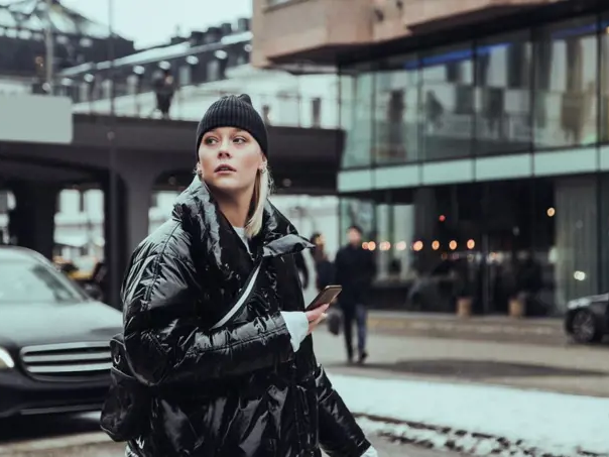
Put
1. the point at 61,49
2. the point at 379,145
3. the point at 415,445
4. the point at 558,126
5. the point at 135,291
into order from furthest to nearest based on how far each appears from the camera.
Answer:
the point at 61,49 > the point at 379,145 > the point at 558,126 > the point at 415,445 > the point at 135,291

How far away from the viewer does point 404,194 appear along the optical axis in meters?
31.5

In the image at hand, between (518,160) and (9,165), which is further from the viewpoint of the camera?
(9,165)

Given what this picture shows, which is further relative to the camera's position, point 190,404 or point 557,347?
point 557,347

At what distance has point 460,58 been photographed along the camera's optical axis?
30105 millimetres

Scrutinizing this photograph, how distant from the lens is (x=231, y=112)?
3.02 meters

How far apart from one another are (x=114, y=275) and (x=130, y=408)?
3128cm

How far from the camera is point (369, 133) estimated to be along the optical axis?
1291 inches

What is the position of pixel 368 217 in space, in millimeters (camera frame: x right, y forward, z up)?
(1845, 32536, 320)

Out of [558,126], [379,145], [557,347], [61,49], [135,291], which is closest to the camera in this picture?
[135,291]

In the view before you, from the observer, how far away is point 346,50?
106 feet

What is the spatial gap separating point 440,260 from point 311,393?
2755 cm

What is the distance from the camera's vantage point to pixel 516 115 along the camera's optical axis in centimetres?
2836

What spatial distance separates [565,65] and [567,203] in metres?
3.34

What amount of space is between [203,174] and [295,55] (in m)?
30.0

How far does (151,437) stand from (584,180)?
2481 centimetres

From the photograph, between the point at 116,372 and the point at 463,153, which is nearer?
the point at 116,372

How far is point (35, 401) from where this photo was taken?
889cm

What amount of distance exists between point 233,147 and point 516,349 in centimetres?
1654

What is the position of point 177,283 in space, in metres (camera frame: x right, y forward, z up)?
(-0.31, 2.77, -0.14)

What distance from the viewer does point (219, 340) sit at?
277cm

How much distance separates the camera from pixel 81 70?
40.2 m

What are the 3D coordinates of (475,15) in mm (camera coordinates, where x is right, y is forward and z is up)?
(4118, 27214, 5127)
